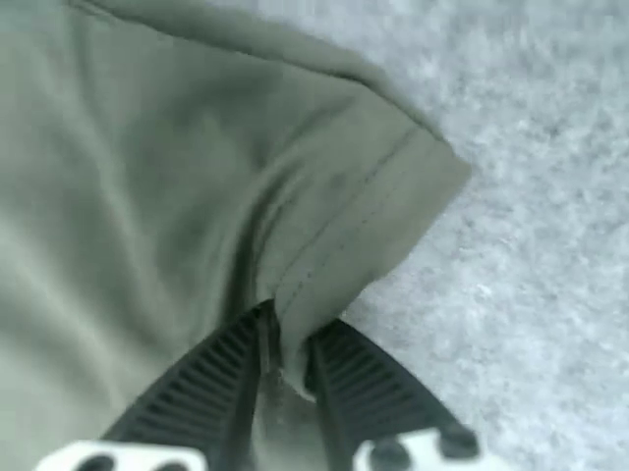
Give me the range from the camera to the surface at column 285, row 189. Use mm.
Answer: Depth: 131 mm.
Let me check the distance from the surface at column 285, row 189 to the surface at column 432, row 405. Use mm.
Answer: Just about 72 mm.
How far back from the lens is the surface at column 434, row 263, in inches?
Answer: That's 5.3 in.
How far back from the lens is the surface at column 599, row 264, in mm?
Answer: The depth is 130 mm.
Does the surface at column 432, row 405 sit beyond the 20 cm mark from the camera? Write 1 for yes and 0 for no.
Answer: 0
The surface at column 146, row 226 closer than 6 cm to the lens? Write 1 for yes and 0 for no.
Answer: 0
